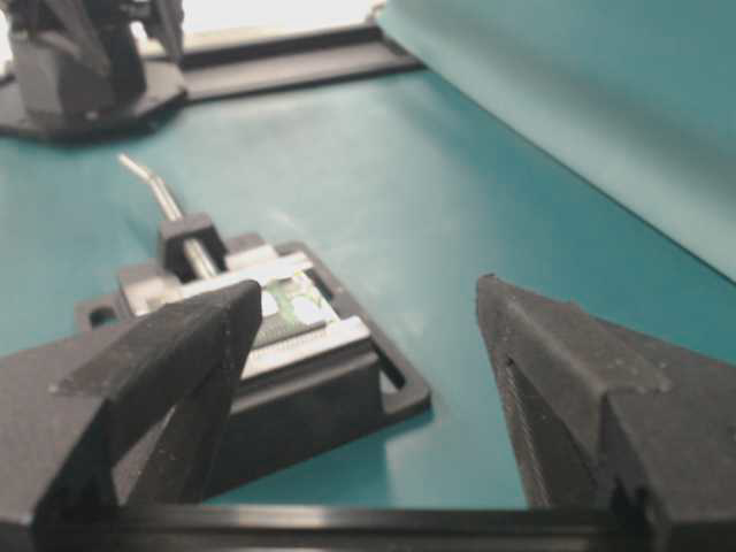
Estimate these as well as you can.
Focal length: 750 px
<question>How far does the camera sit from the point at (x=32, y=181)? Answer in a sentence.</question>
<answer>It's roughly 0.444 m from the lens.</answer>
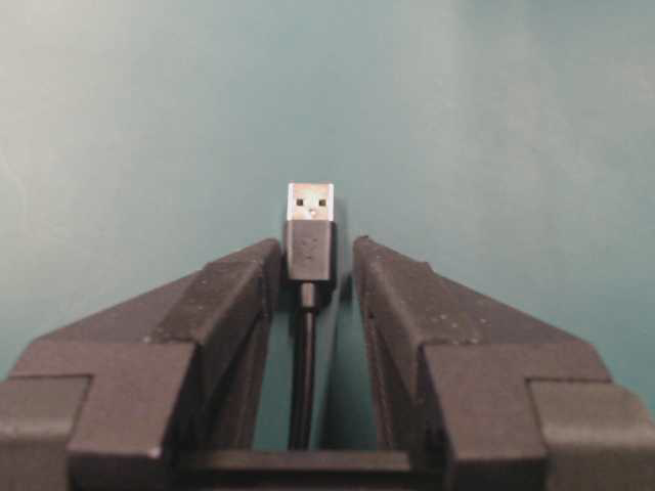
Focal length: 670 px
<question>How far does the camera sit from the point at (x=397, y=96)? Answer in a sentence.</question>
<answer>It's roughly 0.165 m from the lens.</answer>
